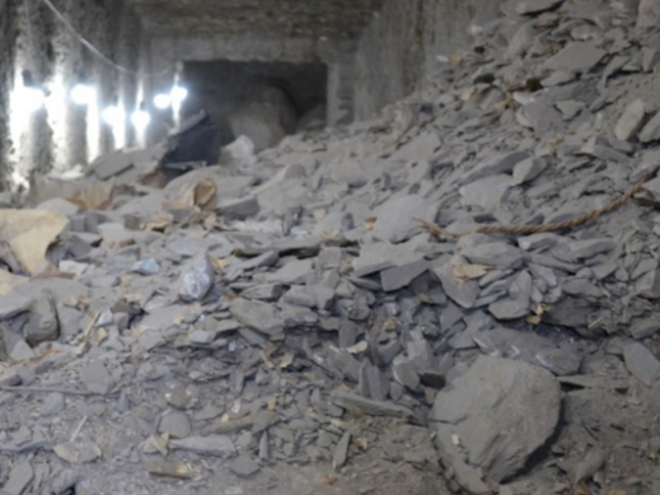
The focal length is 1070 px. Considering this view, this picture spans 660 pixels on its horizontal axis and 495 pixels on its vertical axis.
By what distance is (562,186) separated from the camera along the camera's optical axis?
4.26 m

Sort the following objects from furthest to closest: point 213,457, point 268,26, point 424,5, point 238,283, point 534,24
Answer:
1. point 268,26
2. point 424,5
3. point 534,24
4. point 238,283
5. point 213,457

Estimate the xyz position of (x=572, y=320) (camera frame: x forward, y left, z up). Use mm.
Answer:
(3809, -843, -255)

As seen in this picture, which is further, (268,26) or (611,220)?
(268,26)

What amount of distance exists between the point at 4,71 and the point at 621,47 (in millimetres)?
4553

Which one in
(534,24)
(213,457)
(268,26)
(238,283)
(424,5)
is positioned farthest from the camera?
(268,26)

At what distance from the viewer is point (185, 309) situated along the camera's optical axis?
390 cm

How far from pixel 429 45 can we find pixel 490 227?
18.5 feet

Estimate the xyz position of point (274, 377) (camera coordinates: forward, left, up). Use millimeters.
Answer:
(3612, 193, -441)

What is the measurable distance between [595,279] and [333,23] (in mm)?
10197

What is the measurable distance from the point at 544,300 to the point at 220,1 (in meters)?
9.87

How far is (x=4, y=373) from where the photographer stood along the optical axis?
3.65 m

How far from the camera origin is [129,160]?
8.16 m

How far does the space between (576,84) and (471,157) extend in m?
0.60

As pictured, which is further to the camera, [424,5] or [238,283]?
[424,5]

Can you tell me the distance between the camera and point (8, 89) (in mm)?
7756

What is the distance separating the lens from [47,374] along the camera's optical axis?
361 cm

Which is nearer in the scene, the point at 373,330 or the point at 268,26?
the point at 373,330

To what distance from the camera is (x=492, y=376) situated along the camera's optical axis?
3603 mm

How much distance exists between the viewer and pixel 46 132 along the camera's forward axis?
9.10m

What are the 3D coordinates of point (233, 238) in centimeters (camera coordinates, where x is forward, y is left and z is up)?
(462, 42, 4)

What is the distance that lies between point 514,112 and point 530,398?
1945mm

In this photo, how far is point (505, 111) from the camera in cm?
516
